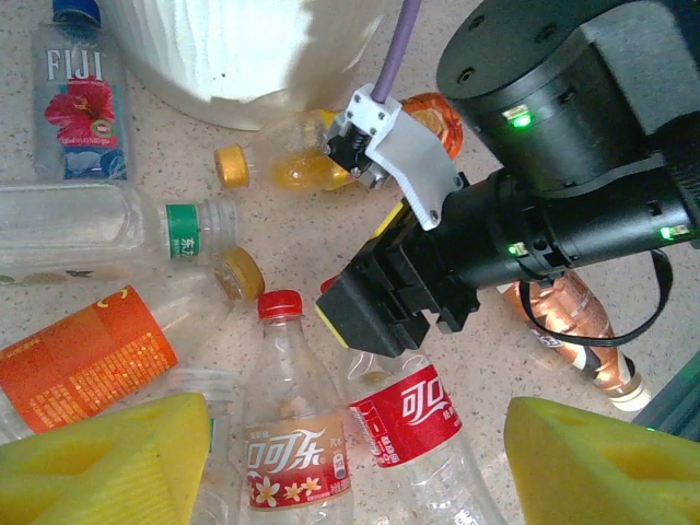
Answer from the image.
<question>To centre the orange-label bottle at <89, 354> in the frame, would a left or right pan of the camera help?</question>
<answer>Left</answer>
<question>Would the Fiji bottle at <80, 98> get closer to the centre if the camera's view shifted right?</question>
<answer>No</answer>
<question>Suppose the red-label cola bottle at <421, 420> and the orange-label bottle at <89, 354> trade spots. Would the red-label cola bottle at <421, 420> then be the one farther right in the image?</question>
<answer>No</answer>
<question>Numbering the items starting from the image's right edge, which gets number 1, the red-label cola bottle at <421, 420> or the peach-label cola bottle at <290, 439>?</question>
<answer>The red-label cola bottle</answer>
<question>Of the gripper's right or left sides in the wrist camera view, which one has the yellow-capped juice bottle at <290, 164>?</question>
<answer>Left</answer>
